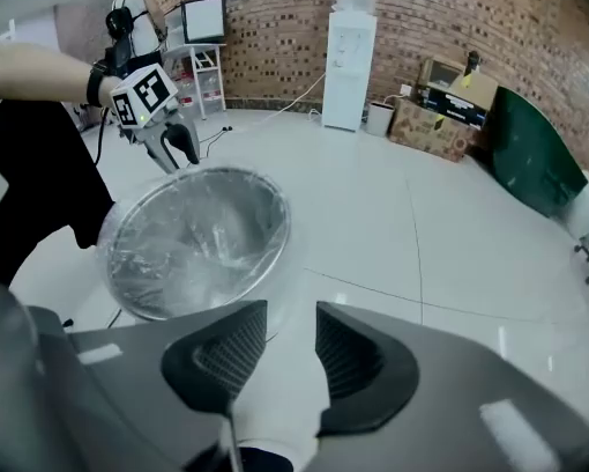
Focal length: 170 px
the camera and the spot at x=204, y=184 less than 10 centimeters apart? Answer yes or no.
no
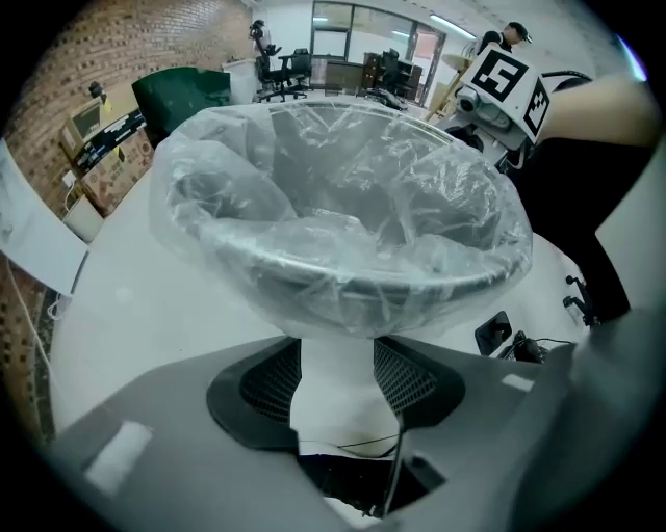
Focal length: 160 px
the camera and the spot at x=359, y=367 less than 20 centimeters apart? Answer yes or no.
no
